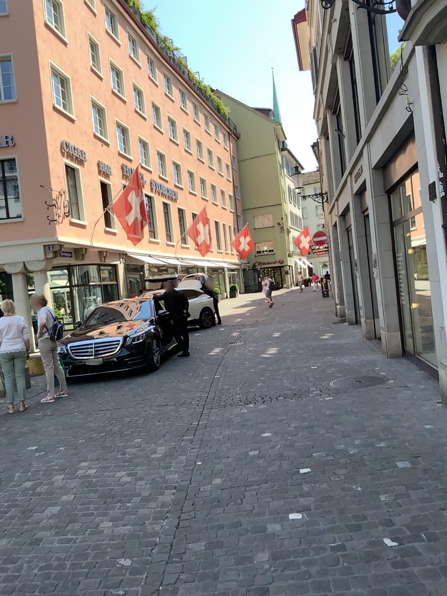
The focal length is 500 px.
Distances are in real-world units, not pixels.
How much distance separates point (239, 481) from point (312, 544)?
107 cm

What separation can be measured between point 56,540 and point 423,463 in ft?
8.53

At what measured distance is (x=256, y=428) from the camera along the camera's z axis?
4965 millimetres

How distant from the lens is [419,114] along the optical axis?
14.9 ft

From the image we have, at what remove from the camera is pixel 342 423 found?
481 cm

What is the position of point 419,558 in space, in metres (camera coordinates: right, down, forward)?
(0.96, 1.30, 2.46)

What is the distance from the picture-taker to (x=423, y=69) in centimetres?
435

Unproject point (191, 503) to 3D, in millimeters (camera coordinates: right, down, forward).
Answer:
(-233, 1436, 3463)

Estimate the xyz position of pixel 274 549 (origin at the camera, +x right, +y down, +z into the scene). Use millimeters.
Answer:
(275, 1384, 2723)

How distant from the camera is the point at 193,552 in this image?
111 inches

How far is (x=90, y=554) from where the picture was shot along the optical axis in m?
2.89

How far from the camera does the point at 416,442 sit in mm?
4117

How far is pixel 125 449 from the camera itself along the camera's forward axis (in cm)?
475

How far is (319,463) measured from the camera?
3.91 metres
